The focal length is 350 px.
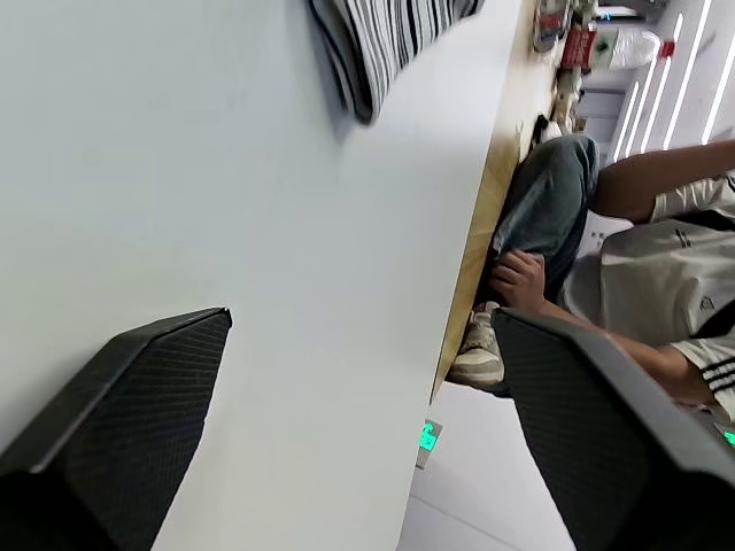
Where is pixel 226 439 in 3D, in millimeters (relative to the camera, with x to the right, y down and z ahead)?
(-50, 52, 126)

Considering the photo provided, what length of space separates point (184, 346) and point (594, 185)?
0.90m

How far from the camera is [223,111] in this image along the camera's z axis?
0.09 meters

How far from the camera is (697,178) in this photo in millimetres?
655

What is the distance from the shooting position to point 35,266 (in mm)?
66

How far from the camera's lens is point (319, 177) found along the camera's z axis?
138 millimetres

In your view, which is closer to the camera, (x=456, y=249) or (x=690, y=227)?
(x=456, y=249)

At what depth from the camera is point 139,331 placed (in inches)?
2.93

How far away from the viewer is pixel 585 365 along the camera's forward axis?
6.3 cm

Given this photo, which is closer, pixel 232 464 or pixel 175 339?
pixel 175 339

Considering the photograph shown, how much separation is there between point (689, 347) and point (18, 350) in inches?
36.35

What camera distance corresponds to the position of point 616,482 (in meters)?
0.06

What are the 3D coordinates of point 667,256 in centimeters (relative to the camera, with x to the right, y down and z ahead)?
(65.0, -8.6, 74.6)

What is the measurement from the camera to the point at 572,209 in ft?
2.38

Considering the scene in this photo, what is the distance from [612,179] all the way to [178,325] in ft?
3.07

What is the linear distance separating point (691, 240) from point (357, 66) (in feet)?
3.07

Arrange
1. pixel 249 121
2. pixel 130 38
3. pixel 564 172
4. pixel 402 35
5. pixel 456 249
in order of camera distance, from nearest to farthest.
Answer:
pixel 130 38
pixel 249 121
pixel 402 35
pixel 456 249
pixel 564 172

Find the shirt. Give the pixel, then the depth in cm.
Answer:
(392, 39), 13.9 cm
